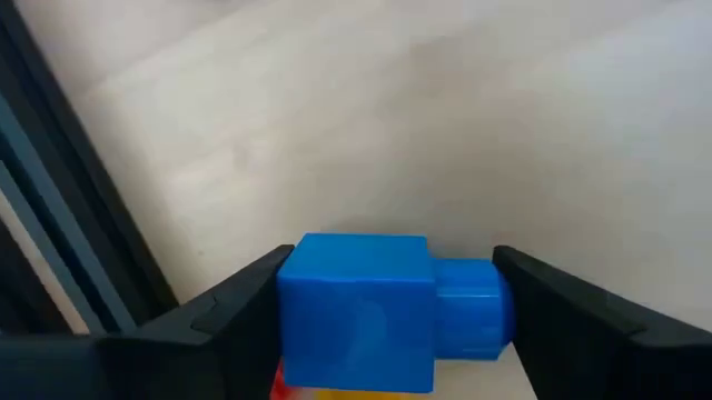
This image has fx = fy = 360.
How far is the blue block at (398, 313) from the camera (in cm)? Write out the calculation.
Physical size ~ 5.1 cm
Edge pixels: (281, 311), (507, 315)
Size in pixels = sqrt((507 - 281)**2 + (315 - 311)**2) = 226 px
Depth = focal length * physical size / size in pixels = 360 * 5.1 / 226 = 8.1 cm
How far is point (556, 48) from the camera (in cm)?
9.8
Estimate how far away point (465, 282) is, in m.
0.085
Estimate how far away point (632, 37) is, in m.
0.094
